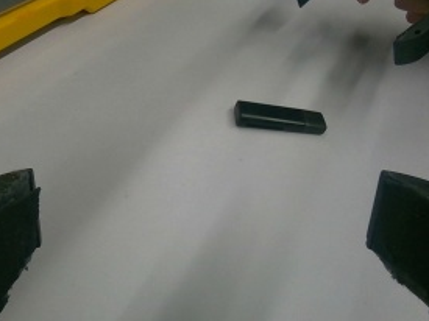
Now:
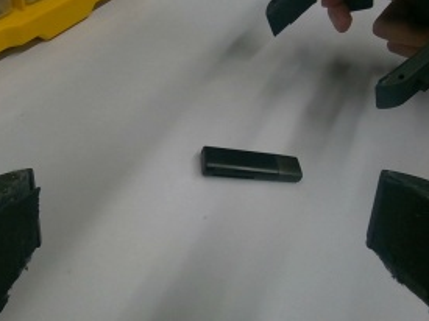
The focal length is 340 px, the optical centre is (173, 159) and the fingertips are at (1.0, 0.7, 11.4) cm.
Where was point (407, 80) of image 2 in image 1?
[424, 34]
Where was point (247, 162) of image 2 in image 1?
[277, 115]
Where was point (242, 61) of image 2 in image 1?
[268, 34]
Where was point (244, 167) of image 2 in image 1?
[274, 119]
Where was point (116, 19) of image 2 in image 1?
out of view
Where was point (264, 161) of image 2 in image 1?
[292, 114]
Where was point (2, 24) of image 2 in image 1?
out of view
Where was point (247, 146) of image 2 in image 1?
[277, 101]
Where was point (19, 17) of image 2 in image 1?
out of view
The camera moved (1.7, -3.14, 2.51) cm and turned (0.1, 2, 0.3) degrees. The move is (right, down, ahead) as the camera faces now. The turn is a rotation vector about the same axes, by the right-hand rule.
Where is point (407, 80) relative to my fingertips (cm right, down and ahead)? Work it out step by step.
Match in image 1: (424, 34)
Lens distortion: small
With the camera's turn undone = (424, 34) rotated by (-0.1, -2, -0.3) degrees = (405, 36)
Parallax in y = 36 - 80 = -44 px
Pixels from centre = 36 - 159 = -123 px
Depth = (focal length · move down - pixels from centre · move ahead) / parallax = (340 · (-3.14) - (-123) · 2.51) / (-44) = (-1067.6 - (-308.73)) / (-44) = -758.87 / (-44) = 17.2 cm
Right of the camera ≈ 12.0 cm
Down from the camera ≈ -4.1 cm
From the fingertips = (right, down, depth) - fingertips = (12.0, -4.1, 17.2) - (1.0, 0.7, 11.4) = (11.0, -4.8, 5.8) cm
Would the fingertips close on that exact spot? no
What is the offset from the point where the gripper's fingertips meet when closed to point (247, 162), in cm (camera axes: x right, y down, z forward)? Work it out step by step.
Match in image 1: (277, 115)
Lens distortion: small
With the camera's turn undone = (277, 115) rotated by (-0.1, -2, -0.3) degrees = (264, 116)
Parallax in y = 116 - 162 = -46 px
Pixels from centre = 116 - 159 = -43 px
Depth = (focal length · move down - pixels from centre · move ahead) / parallax = (340 · (-3.14) - (-43) · 2.51) / (-46) = (-1067.6 - (-107.93)) / (-46) = -959.67 / (-46) = 20.9 cm
Right of the camera = (x - centre x) · depth / focal length = (247 - 173) · 20.9 / 340 = 4.5 cm
Down from the camera = (y - centre y) · depth / focal length = (162 - 159) · 20.9 / 340 = 0.2 cm
From the fingertips = (right, down, depth) - fingertips = (4.5, 0.2, 20.9) - (1.0, 0.7, 11.4) = (3.5, -0.5, 9.5) cm
Would the fingertips close on that exact spot? no
